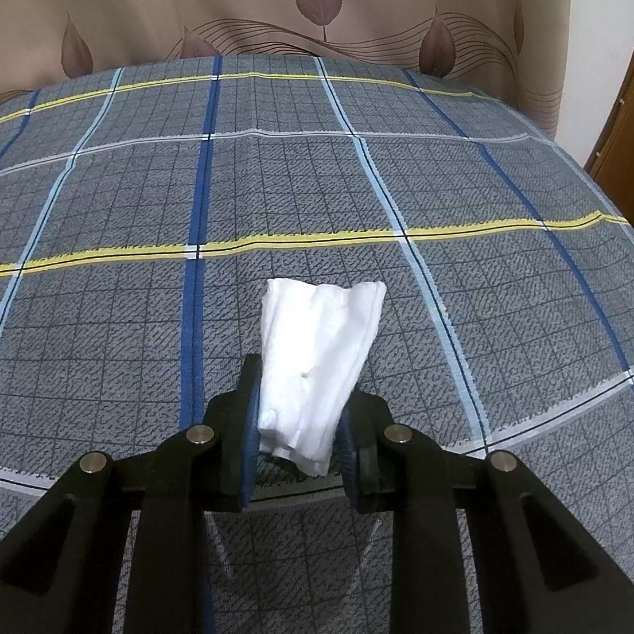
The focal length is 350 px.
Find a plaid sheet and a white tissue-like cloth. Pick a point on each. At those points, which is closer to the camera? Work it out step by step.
Plaid sheet: at (55, 280), depth ≈ 14.7 cm
White tissue-like cloth: at (317, 329), depth ≈ 11.2 cm
Comparison: 11.2 < 14.7
Closer: white tissue-like cloth
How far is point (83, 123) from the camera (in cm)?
24.8
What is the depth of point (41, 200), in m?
0.186
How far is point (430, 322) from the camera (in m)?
0.141
